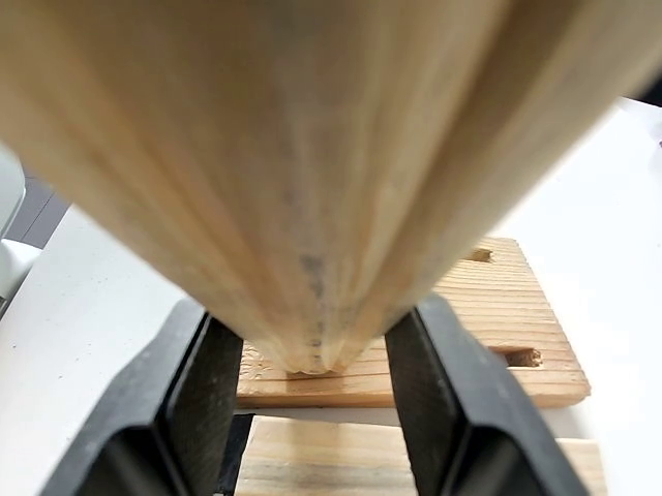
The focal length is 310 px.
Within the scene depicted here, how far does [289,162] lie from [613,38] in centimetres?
4.0

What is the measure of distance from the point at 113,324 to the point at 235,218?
19.0 centimetres

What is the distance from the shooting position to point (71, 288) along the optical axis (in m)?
0.203

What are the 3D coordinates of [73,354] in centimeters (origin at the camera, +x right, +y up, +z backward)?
(-14.5, -5.1, -18.1)

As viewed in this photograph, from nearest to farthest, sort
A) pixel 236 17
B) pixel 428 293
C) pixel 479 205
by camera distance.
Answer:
1. pixel 236 17
2. pixel 479 205
3. pixel 428 293

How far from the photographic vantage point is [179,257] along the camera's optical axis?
5.5cm

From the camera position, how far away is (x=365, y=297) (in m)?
0.066

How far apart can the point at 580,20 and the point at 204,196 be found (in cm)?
5.0

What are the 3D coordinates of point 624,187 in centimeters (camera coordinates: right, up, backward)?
(34.9, 9.2, -36.4)

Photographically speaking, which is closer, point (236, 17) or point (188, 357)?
point (236, 17)

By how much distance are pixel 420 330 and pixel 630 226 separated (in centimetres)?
39.5

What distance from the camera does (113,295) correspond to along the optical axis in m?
0.204

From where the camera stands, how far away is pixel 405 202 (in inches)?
1.98

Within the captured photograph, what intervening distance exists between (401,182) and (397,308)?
0.110 feet

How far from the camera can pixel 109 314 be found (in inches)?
7.75

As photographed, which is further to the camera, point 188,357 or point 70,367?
point 70,367

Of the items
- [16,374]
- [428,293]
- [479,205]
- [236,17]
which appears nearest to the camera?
[236,17]

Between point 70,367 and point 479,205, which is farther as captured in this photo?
point 70,367

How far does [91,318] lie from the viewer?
0.194 metres

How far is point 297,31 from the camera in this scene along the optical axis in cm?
3.2

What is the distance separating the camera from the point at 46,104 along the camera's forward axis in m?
0.037

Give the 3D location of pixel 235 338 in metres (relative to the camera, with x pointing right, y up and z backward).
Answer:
(-0.023, -0.018, -0.081)

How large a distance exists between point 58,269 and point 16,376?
71 millimetres
